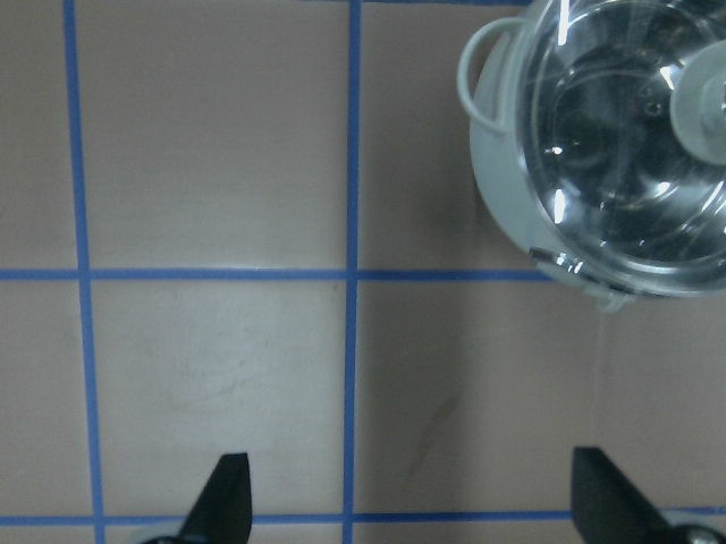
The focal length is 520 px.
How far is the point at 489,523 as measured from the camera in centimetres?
52.0

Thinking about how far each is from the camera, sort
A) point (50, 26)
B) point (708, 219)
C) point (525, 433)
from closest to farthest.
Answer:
point (708, 219) < point (50, 26) < point (525, 433)

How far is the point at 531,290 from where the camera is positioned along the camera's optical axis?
0.49m

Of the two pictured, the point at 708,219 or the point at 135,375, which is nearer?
the point at 708,219

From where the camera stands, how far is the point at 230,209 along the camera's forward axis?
0.47 metres

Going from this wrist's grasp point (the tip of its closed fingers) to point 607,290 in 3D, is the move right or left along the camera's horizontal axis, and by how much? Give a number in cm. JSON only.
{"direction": "right", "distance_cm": 16.2}

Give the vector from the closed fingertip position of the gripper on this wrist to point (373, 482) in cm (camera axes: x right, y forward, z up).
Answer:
(-0.6, 34.8, -14.6)

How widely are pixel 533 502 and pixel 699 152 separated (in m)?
0.37

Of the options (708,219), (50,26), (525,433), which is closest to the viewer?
(708,219)

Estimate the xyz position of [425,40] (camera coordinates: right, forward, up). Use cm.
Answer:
(5.0, 45.0, 19.8)

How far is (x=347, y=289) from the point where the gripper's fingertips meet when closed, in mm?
324

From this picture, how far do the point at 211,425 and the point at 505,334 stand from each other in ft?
0.95

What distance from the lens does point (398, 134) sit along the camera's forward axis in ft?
1.51

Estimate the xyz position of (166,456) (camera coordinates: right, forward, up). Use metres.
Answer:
(-0.191, 0.496, -0.176)

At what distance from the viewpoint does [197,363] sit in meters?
0.48

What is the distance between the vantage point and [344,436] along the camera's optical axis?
19.71 inches

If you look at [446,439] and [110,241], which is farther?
[446,439]

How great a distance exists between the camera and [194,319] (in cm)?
47.8

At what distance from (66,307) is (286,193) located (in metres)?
0.22

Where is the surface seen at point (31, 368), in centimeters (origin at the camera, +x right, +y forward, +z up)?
(-30.9, 47.9, -9.0)

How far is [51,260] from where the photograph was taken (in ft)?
1.53

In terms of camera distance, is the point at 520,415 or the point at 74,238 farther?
the point at 520,415

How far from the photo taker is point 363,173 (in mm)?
465

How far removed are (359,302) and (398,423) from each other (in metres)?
0.12

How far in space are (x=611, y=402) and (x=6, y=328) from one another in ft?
1.87

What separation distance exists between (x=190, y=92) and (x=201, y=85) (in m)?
0.01

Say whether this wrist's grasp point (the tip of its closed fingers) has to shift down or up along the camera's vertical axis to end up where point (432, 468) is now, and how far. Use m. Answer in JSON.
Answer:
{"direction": "down", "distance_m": 0.133}
